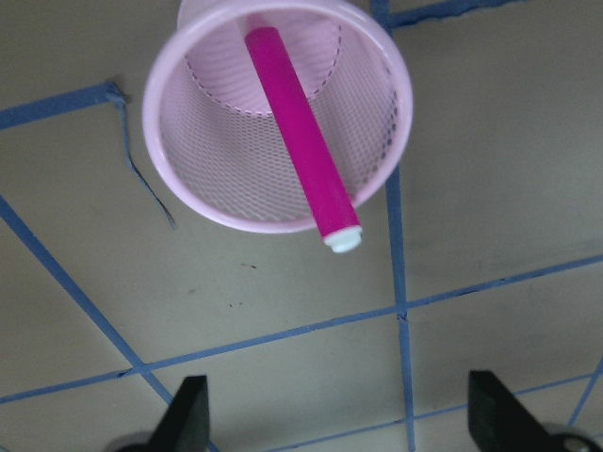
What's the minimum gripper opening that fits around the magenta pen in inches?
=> Approximately 0.5 inches.
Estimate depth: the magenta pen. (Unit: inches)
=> Approximately 6.3 inches.
